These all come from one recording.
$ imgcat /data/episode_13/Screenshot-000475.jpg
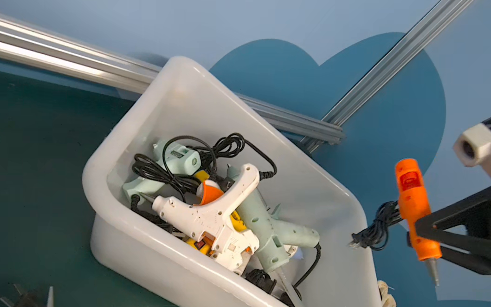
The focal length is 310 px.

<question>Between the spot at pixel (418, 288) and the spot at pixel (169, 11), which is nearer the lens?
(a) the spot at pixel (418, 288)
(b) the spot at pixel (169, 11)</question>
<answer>b</answer>
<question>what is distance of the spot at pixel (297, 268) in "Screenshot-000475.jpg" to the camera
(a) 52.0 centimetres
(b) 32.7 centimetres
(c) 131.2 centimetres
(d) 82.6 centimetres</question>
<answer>a</answer>
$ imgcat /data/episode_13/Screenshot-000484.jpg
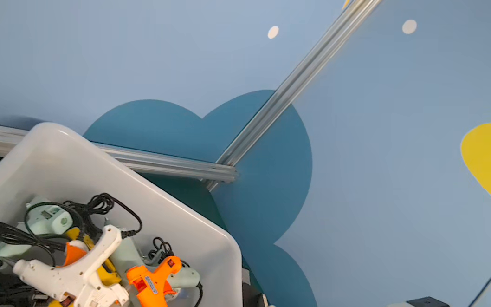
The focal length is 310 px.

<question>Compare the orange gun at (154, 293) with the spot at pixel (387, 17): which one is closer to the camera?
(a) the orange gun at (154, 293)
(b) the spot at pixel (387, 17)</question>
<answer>a</answer>
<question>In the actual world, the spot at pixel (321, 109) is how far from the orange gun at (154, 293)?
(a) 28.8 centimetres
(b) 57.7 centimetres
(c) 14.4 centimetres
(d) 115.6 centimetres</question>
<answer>b</answer>
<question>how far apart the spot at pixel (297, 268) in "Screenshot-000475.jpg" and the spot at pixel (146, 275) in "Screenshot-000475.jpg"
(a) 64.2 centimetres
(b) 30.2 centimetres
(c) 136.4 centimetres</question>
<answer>b</answer>
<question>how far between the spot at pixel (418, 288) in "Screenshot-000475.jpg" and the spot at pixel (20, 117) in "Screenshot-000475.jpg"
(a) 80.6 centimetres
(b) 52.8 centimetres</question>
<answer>a</answer>
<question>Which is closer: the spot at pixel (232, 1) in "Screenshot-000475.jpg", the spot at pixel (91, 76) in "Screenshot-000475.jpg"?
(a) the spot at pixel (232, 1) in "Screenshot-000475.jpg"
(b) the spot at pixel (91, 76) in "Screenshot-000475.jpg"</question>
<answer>b</answer>
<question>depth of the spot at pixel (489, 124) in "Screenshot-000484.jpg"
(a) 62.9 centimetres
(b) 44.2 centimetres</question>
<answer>a</answer>
